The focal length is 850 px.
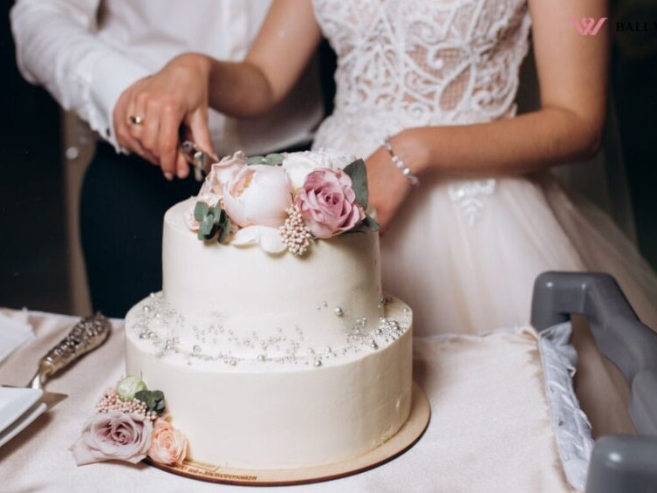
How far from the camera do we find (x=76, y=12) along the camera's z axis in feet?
5.99

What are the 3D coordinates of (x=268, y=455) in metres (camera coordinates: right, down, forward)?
(-0.06, 0.21, 0.87)

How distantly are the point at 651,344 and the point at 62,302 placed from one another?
1.81 metres

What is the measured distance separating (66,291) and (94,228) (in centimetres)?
64

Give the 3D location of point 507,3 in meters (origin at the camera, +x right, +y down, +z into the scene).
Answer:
(0.30, -0.41, 1.44)

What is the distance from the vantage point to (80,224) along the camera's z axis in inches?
76.0

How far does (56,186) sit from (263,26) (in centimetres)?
93

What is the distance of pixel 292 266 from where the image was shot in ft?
2.75

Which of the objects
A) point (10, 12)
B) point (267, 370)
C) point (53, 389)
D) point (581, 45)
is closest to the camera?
point (267, 370)

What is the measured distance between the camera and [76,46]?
1.64m

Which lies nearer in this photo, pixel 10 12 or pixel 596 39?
pixel 596 39

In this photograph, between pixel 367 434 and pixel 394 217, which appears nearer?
pixel 367 434

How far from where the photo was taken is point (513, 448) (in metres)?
0.92

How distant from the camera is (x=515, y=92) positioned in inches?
60.9

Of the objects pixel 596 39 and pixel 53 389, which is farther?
pixel 596 39

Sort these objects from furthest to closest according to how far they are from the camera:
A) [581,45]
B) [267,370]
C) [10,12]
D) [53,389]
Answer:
1. [10,12]
2. [581,45]
3. [53,389]
4. [267,370]

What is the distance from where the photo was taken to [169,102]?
4.27ft

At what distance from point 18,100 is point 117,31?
15.8 inches

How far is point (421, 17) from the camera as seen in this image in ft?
4.80

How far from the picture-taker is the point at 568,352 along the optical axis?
120cm

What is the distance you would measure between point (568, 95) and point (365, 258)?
686 millimetres

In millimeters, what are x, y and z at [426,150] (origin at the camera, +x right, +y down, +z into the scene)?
(156, -153, 1370)

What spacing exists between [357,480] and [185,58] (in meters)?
0.81
